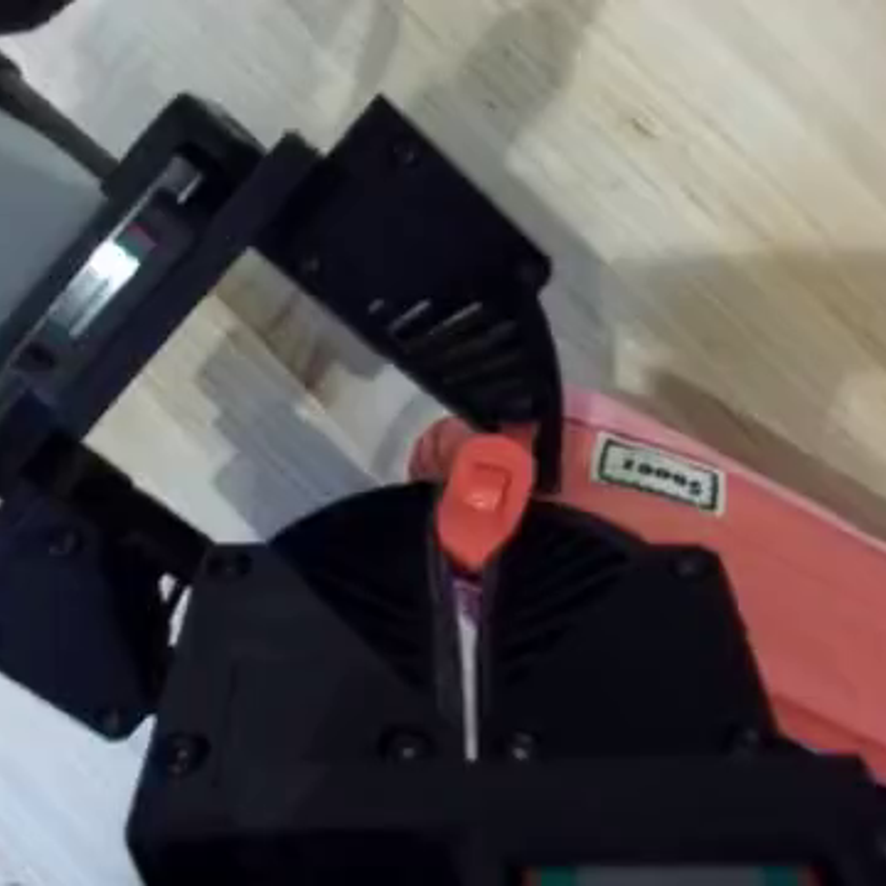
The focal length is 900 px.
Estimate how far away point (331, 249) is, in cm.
18.3
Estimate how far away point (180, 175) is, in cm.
16.7
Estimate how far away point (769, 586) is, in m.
0.216
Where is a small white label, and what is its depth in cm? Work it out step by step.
Position in the image: (631, 466)
Edges: (595, 455), (723, 490)
Span in the image = √((723 − 595)² + (490 − 455)²) = 133 px
True span ≈ 3.4 cm
Depth = focal length × true span / span in the image = 900 × 3.4 / 133 = 23.0 cm
